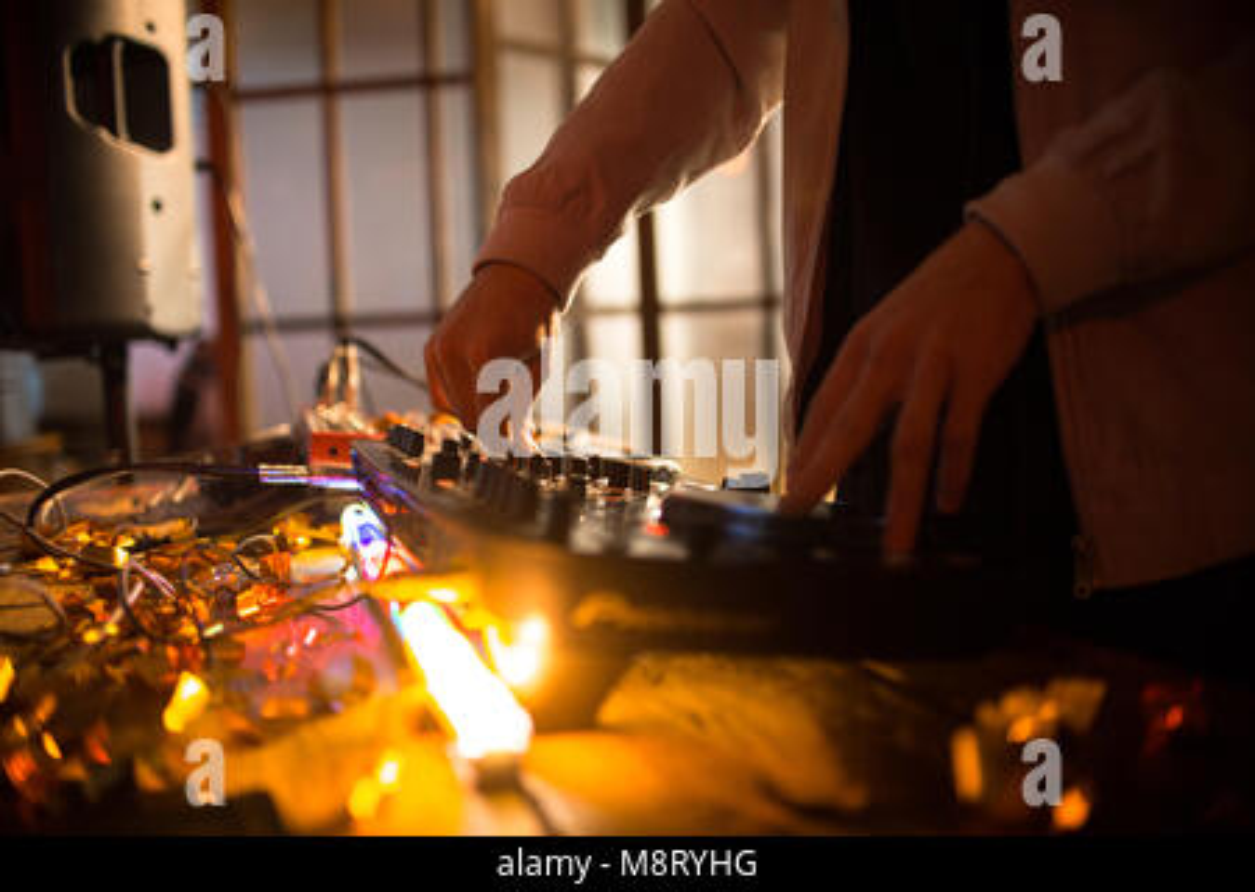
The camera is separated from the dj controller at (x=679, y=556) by 64.7 centimeters.
